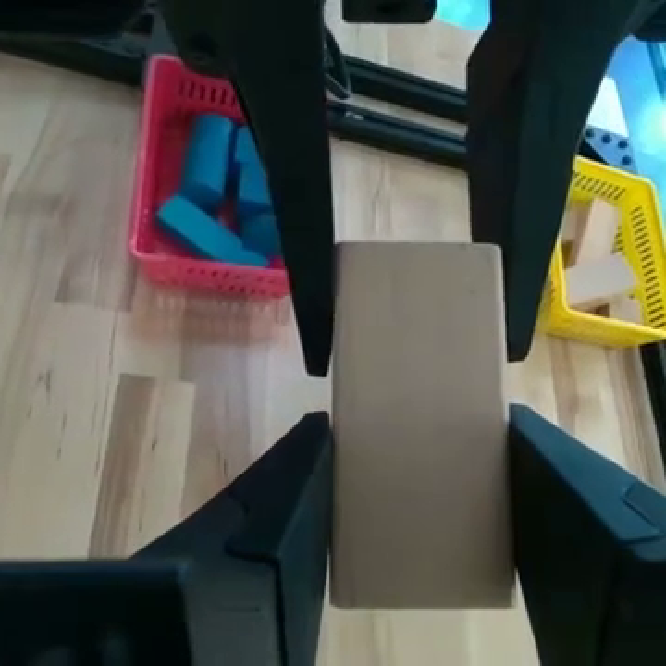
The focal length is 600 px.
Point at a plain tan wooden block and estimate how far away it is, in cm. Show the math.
Pixel: (420, 507)
Endpoints: (422, 243), (422, 607)
Size in pixels = 607 - 243 = 364 px
Real size ≈ 6.2 cm
Depth = focal length · real size / size in pixels = 600 · 6.2 / 364 = 10.2 cm
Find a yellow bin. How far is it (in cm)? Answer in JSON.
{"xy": [600, 182], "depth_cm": 50.9}
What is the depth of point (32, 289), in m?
0.354
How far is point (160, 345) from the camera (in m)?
0.369
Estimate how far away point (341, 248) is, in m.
0.110
